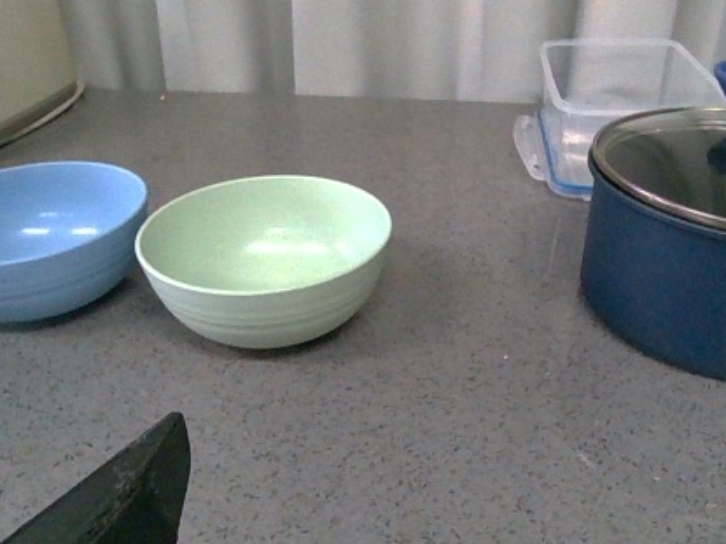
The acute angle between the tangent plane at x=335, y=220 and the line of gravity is 18 degrees.
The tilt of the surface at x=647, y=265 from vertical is 4 degrees.
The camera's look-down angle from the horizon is 31 degrees.
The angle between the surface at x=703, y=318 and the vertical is 3 degrees.
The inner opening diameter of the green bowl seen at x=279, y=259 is 0.13 metres.
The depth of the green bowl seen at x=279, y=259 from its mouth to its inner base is 0.05 metres.
